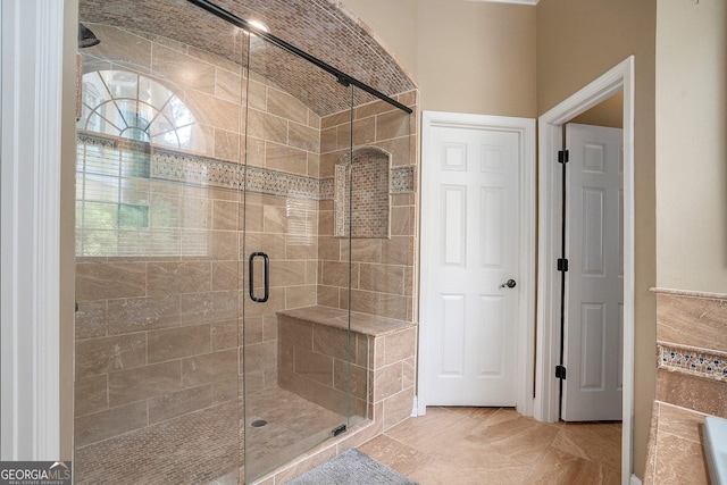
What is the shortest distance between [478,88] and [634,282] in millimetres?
1626

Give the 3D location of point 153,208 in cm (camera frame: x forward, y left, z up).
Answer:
(205, 129, 21)

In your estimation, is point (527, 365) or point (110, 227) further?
point (527, 365)

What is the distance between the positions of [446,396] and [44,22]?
2750 millimetres

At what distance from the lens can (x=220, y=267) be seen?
7.31 feet

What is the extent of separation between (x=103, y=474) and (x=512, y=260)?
8.88 ft

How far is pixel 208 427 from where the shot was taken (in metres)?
2.02

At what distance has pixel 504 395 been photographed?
8.16 feet

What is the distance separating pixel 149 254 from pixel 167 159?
61 cm

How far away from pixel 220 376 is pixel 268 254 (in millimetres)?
856

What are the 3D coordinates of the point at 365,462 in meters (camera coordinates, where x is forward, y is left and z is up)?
(1.85, -0.01, -1.22)

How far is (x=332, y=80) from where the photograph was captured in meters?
2.27

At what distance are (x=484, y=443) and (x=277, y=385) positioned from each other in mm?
1336

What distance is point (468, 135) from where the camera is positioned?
247 cm

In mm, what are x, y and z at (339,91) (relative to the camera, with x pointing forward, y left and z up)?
(2381, 175, 1080)

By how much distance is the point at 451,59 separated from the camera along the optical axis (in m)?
2.43

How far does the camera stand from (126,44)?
1949mm

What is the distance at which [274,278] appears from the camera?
217cm

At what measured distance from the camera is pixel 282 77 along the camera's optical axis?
2.23 meters

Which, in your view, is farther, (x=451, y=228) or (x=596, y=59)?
(x=451, y=228)
